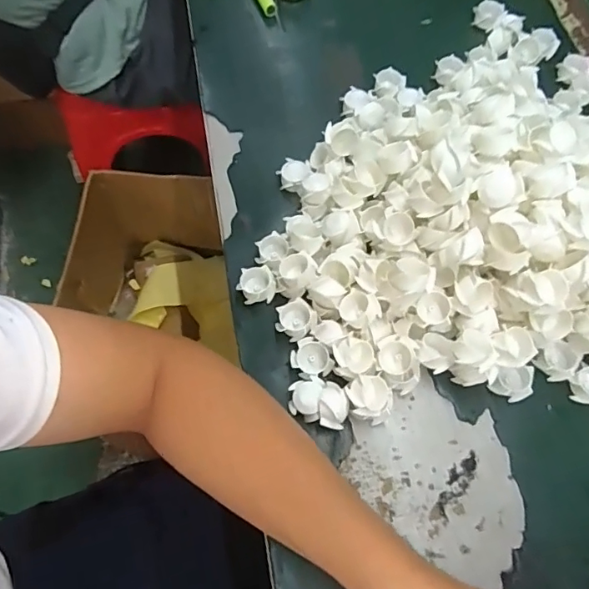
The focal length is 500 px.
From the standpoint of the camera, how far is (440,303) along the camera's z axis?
384 mm

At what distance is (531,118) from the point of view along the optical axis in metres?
0.394

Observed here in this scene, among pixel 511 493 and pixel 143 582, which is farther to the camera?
pixel 143 582

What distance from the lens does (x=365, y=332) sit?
374 mm

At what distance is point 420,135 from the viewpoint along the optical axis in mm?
431

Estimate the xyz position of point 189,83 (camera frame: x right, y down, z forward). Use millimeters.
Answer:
(-164, -328, 803)

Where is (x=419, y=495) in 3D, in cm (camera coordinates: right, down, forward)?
(9.0, 14.5, 35.5)

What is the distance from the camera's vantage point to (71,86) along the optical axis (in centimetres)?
80.8

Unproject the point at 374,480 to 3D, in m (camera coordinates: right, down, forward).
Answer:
(0.058, 0.136, 0.360)

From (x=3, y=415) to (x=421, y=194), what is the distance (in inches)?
11.63

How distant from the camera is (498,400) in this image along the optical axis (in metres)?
0.379

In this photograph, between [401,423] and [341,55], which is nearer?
[401,423]

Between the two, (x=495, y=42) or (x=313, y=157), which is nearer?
(x=313, y=157)

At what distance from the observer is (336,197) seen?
1.339 ft

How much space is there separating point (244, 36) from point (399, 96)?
18.7 cm

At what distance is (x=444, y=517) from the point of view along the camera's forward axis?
0.348 m

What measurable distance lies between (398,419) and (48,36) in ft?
2.434

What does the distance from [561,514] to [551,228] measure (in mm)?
201

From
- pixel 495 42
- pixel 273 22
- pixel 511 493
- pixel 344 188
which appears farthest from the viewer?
pixel 273 22

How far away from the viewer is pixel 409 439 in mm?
373

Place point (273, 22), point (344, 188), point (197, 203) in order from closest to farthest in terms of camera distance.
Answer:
point (344, 188) → point (273, 22) → point (197, 203)

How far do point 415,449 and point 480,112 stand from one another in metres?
0.261

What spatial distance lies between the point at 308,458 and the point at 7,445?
16.6 centimetres
